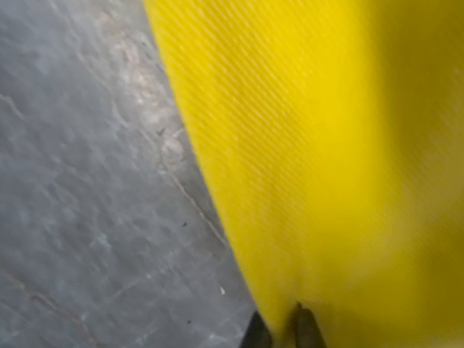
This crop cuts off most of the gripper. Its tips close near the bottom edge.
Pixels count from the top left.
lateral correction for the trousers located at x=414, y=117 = right
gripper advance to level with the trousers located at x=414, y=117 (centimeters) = 1
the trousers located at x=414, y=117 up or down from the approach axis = up
